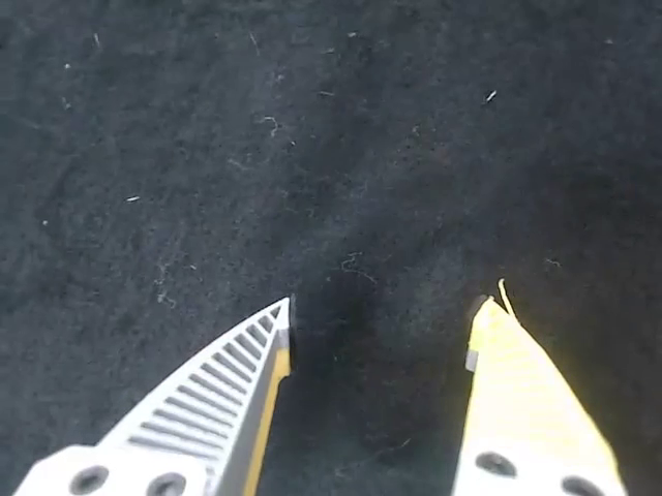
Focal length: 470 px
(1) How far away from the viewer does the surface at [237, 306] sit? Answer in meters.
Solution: About 0.137 m.
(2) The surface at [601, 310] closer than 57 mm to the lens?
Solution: No.
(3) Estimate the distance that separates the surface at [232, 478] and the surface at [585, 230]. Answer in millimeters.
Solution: About 119 mm.
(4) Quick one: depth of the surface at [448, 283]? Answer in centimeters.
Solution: About 13.8 cm.
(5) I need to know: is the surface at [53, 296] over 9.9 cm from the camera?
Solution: Yes.
